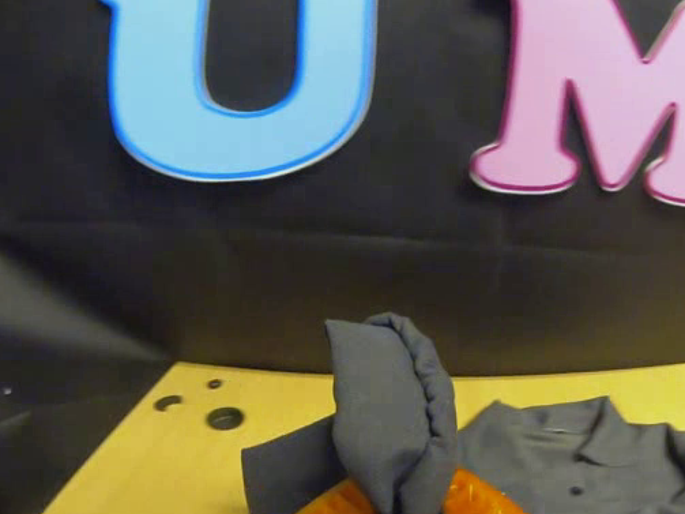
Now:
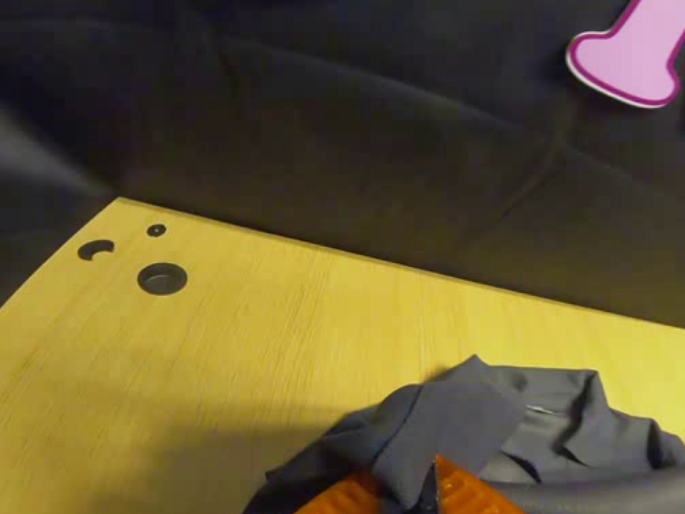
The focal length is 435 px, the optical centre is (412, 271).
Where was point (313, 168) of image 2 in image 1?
[322, 313]
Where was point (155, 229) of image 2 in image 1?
[214, 383]
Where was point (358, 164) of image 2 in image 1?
[355, 303]
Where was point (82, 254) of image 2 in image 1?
[157, 407]
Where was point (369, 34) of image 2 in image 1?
[323, 205]
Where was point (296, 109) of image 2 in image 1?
[292, 272]
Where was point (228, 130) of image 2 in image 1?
[247, 296]
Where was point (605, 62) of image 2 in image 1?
[506, 168]
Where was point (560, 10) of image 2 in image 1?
[455, 135]
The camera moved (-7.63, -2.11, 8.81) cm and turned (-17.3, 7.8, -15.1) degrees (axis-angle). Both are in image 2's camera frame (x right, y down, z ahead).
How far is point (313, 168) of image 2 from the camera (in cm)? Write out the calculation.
Match in image 1: (322, 313)
Lens distortion: too large to triangulate
Depth: about 41.9 cm
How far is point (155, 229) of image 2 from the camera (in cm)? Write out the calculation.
Match in image 1: (214, 383)
Lens distortion: too large to triangulate
Depth: about 45.8 cm
